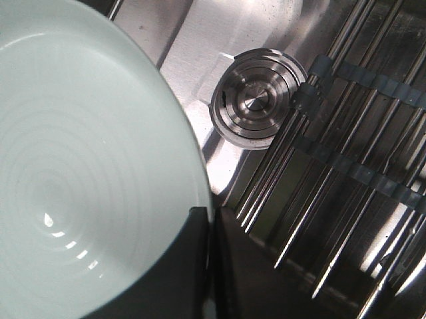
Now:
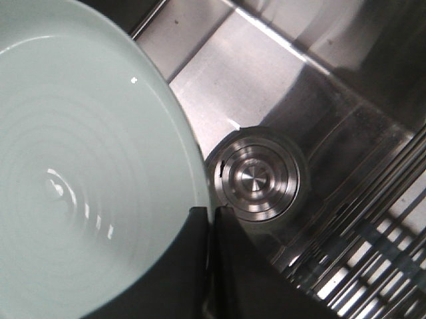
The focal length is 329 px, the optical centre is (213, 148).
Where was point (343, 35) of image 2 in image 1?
out of view
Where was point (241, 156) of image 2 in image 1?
[240, 82]
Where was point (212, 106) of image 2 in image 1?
[202, 45]
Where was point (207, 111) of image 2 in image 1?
[199, 51]
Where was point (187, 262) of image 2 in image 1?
on the gripper
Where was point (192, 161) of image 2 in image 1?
moved
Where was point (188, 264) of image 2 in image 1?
on the gripper
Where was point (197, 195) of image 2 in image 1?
moved
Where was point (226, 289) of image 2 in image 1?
on the gripper
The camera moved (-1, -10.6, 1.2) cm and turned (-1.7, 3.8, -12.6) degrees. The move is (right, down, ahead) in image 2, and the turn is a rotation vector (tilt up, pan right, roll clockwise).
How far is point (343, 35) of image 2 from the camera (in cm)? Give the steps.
Match in image 1: out of view, so can't triangulate
Depth ≈ 36.3 cm
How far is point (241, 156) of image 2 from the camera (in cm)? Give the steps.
Match in image 1: (240, 82)
Lens distortion: small
With the camera's turn undone = (240, 82) rotated by (1.7, -3.8, 12.6) degrees = (233, 77)
Parallax in y = 77 − 156 = -79 px
Pixels from centre = 77 − 148 = -71 px
Depth = (focal length × move down − pixels from centre × move ahead) / parallax = (329 × (-10.6) − (-71) × 1.2) / (-79) = (-3487.4 − (-85.2)) / (-79) = -3402.2 / (-79) = 43.1 cm
